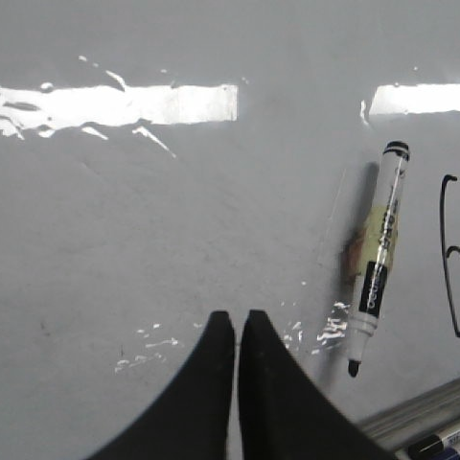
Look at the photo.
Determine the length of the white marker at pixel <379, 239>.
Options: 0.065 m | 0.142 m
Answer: 0.142 m
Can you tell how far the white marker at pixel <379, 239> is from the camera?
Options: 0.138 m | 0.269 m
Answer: 0.269 m
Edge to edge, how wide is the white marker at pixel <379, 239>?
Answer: 0.017 m.
